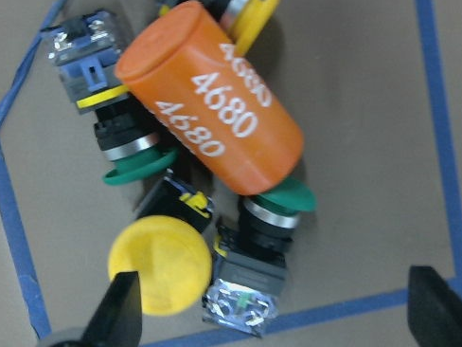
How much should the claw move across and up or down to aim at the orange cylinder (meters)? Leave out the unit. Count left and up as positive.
(0.023, 0.060)

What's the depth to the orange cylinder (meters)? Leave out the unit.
0.172

